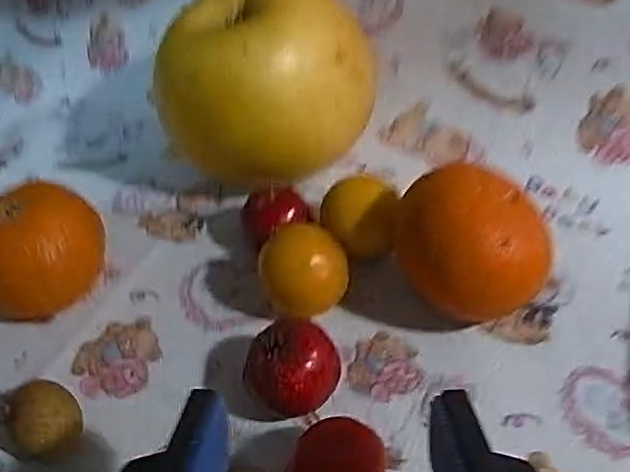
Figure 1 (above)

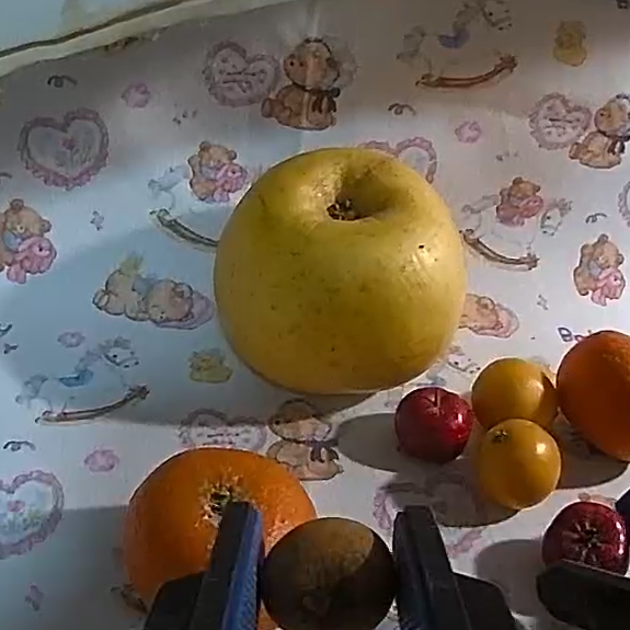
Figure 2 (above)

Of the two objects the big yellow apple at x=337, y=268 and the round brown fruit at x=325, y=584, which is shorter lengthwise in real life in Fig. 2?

the round brown fruit

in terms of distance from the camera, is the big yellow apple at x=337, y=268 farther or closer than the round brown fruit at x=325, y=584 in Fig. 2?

farther

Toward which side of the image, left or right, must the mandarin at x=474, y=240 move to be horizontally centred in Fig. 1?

left

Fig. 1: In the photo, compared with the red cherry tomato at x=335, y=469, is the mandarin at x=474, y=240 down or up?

up

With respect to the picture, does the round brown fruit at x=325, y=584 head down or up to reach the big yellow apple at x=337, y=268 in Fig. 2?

up

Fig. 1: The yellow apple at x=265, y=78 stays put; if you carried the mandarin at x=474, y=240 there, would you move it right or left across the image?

left

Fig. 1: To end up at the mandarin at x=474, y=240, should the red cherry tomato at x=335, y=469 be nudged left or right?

right

